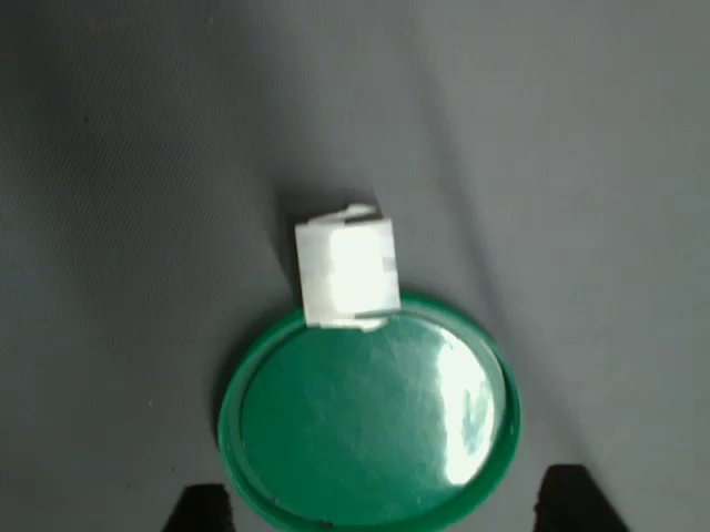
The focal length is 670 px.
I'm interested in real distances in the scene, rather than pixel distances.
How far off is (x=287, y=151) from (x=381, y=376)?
70 millimetres

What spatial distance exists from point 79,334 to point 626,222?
158 millimetres

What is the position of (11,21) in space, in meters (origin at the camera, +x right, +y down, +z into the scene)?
(-0.080, -0.057, 0.159)

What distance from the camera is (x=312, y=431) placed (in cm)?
20.1

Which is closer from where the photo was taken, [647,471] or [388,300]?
[388,300]

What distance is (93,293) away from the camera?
0.19 metres

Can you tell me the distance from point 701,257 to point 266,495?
0.15 m

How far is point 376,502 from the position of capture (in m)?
0.21

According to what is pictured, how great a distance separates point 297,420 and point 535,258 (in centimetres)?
8.4

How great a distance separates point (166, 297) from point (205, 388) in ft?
0.10

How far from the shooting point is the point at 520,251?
195 millimetres

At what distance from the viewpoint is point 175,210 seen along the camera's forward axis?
179 mm

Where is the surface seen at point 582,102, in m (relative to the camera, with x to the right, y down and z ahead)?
(0.061, -0.043, 0.180)

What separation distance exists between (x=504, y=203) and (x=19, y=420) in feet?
0.50

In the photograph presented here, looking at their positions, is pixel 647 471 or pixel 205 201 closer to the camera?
pixel 205 201

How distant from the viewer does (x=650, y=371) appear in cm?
21.3

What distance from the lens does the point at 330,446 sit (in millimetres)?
203

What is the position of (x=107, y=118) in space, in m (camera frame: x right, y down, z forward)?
(-0.062, -0.037, 0.169)

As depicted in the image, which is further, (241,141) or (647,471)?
(647,471)

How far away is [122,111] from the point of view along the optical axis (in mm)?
169

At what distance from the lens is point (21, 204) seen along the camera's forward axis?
0.575 feet
